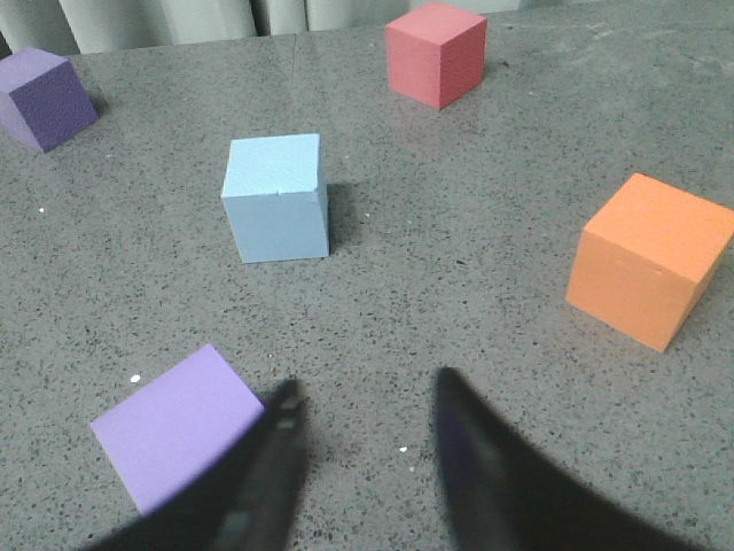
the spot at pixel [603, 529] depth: 6.5 cm
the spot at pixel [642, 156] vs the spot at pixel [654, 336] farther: The spot at pixel [642, 156]
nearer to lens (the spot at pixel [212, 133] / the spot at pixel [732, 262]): The spot at pixel [732, 262]
